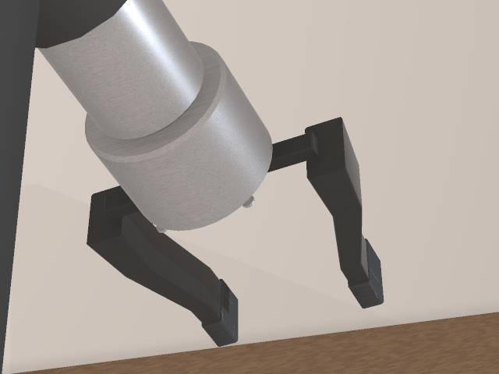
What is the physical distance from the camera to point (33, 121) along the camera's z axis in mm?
3866

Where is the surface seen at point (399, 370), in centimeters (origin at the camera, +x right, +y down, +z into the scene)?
(46.2, 56.5, 415.7)

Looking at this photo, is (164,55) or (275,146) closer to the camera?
(164,55)

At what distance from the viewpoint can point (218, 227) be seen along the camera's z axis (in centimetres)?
425.5

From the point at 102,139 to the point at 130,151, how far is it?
0.051 ft

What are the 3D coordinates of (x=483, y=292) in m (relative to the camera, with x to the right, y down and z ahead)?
(0.847, 0.383, 4.898)

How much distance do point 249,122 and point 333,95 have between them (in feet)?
12.971

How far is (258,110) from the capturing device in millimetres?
4265

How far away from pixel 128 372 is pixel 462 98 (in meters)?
1.557

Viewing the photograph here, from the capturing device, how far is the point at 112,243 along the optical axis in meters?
0.511

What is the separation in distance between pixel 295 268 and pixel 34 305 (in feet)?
3.010

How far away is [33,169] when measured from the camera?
3.890 meters

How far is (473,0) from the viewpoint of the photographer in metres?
4.661

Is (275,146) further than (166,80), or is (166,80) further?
(275,146)

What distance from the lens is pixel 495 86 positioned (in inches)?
188.04

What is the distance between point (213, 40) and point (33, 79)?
599 mm

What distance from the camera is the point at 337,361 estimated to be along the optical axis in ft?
13.874

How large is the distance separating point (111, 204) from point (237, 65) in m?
3.707

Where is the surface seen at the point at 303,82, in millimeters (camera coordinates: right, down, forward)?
(174, -334, 4340)

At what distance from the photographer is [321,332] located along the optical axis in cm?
453.6

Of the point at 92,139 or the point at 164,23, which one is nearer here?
the point at 164,23
